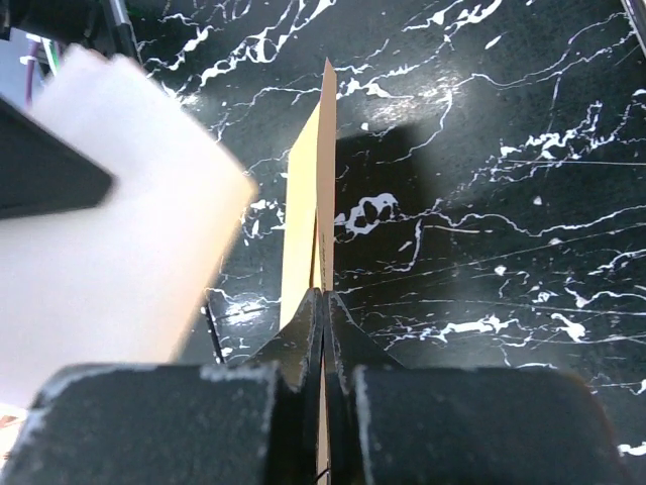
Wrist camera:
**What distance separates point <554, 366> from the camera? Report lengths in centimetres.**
The depth is 24.9 centimetres.

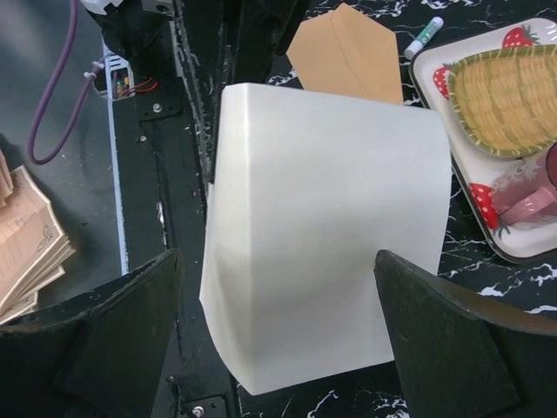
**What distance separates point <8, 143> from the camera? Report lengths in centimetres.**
The depth is 54.2 centimetres.

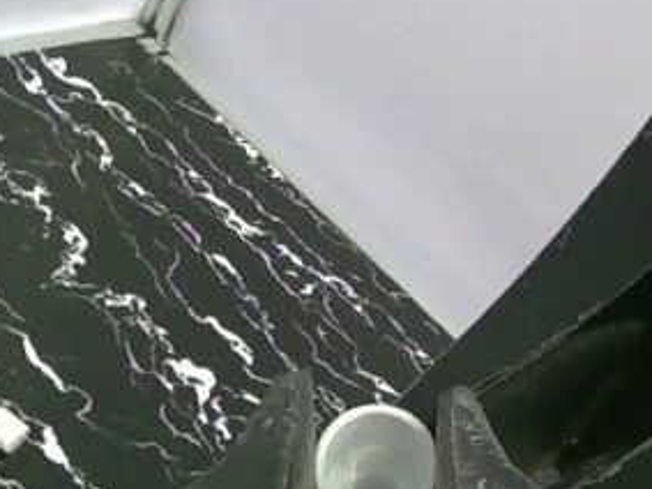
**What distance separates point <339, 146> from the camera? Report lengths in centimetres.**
The depth is 94.6 centimetres.

